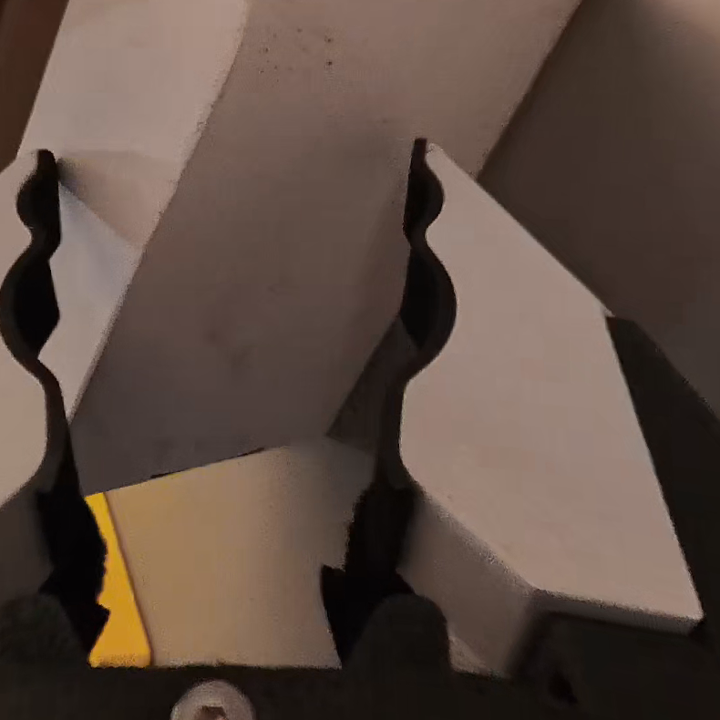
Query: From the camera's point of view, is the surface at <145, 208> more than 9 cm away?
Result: Yep
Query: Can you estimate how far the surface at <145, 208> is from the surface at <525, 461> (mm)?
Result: 77 mm
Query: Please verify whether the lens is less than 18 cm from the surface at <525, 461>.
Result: Yep
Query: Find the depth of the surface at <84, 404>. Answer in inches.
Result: 5.5 in
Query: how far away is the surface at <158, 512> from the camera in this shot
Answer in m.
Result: 0.325 m
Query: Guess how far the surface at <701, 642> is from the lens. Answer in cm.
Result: 7.0 cm
